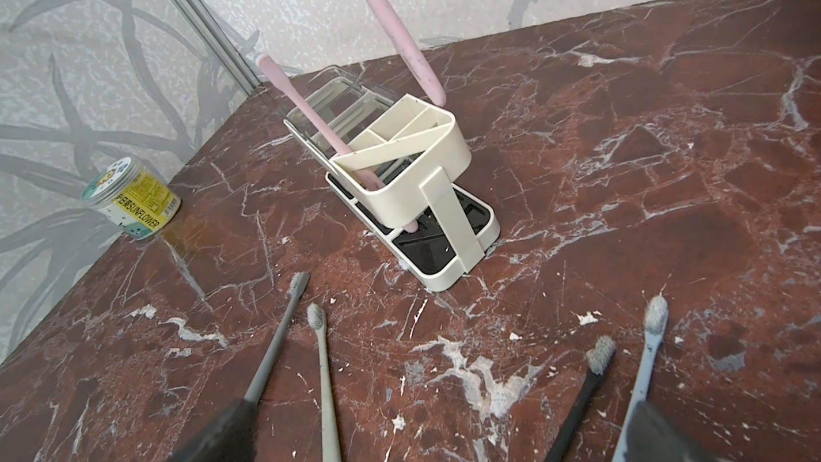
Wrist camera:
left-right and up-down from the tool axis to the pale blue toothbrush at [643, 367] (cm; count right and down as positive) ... +12, +10
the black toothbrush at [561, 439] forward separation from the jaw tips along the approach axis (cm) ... 8
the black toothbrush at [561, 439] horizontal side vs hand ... right
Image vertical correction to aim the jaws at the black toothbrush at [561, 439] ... down
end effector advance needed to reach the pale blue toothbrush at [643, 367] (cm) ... 10
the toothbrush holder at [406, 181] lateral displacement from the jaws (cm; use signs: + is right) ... -2
